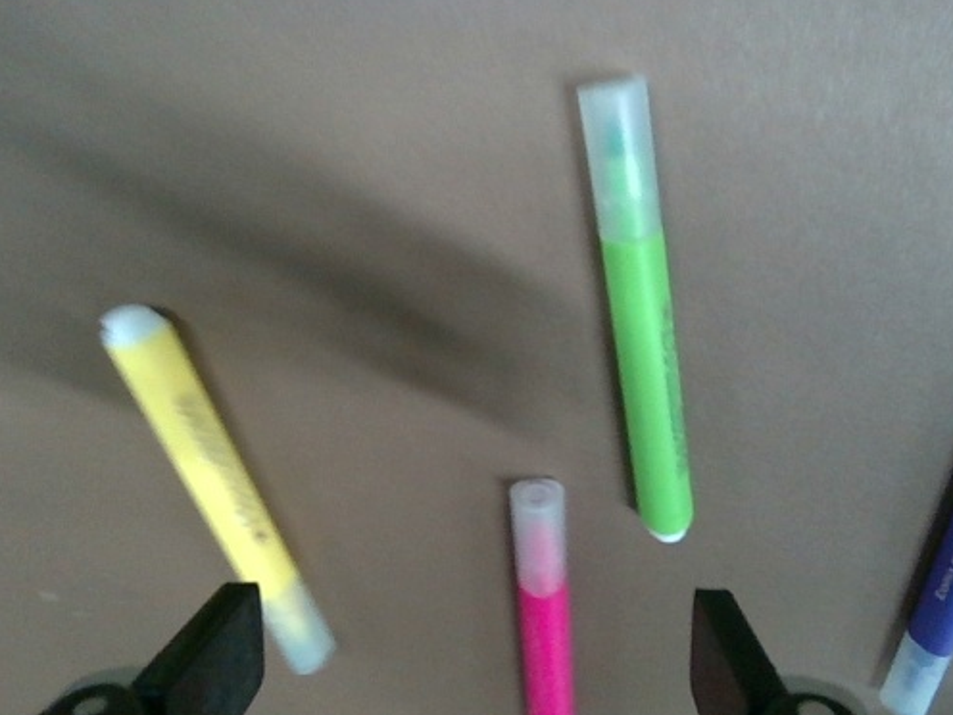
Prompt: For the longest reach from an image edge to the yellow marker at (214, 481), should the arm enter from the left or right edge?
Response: right

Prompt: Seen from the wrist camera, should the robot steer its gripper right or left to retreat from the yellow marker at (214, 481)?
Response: right

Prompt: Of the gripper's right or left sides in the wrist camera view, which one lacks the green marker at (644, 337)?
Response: left

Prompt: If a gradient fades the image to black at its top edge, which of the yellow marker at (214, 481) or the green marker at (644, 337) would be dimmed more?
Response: the green marker

